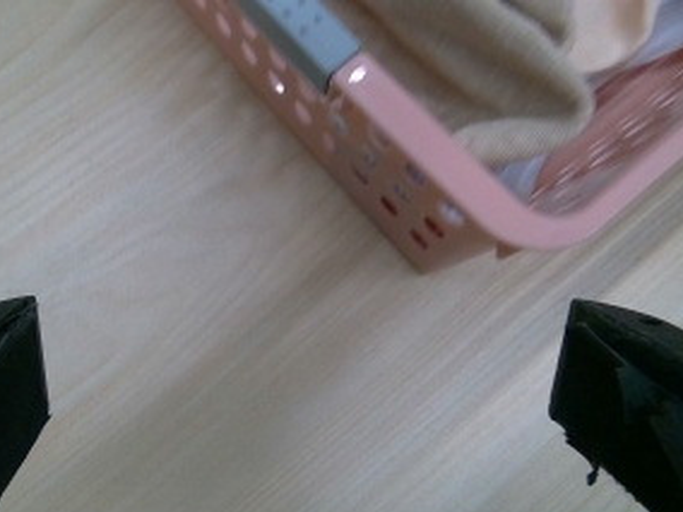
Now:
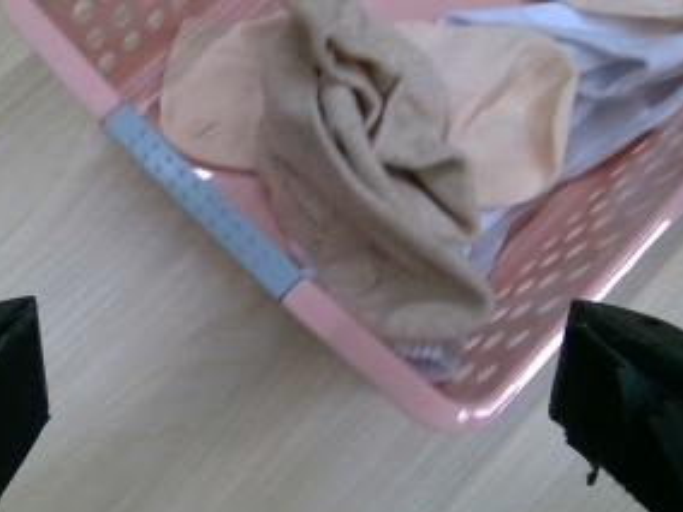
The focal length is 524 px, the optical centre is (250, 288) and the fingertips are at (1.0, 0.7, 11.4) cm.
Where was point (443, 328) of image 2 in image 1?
[521, 143]
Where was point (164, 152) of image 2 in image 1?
out of view
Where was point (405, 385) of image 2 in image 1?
[484, 196]
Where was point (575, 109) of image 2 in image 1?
out of view
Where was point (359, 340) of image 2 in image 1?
[427, 131]
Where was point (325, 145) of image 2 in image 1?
out of view
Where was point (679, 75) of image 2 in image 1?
out of view
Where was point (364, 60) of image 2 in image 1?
out of view
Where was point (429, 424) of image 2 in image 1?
[513, 242]
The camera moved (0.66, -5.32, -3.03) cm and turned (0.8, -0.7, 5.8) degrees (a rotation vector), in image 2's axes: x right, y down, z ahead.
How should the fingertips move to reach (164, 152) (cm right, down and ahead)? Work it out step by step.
In image 1: out of view, so can't triangulate
Estimated depth ≈ 16.0 cm
Right of the camera = (x − centre x) × depth / focal length = (164 − 250) × 16.0 / 524 = -2.6 cm
Down from the camera = (y − centre y) × depth / focal length = (152 − 288) × 16.0 / 524 = -4.2 cm
Offset = (right, down, depth) − fingertips = (-2.6, -4.2, 16.0) − (1.0, 0.7, 11.4) = (-3.6, -4.9, 4.6) cm
Between the fingers? no
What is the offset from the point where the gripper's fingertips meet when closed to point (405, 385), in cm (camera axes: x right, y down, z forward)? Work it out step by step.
In image 1: (484, 196)
Lens distortion: small
Corrected for the turn = (484, 196) rotated by (-0.8, 0.7, -5.8) degrees = (481, 179)
Disparity in y = 179 − 385 = -206 px
Pixels from centre = 179 − 288 = -109 px
Depth = (focal length × move down − pixels from centre × move ahead) / disparity = (524 × (-5.32) − (-109) × (-3.03)) / (-206) = (-2787.68 − 330.27) / (-206) = -3117.95 / (-206) = 15.1 cm
Right of the camera = (x − centre x) × depth / focal length = (405 − 250) × 15.1 / 524 = 4.5 cm
Down from the camera = (y − centre y) × depth / focal length = (385 − 288) × 15.1 / 524 = 2.8 cm
Offset = (right, down, depth) − fingertips = (4.5, 2.8, 15.1) − (1.0, 0.7, 11.4) = (3.5, 2.1, 3.7) cm
Between the fingers? no
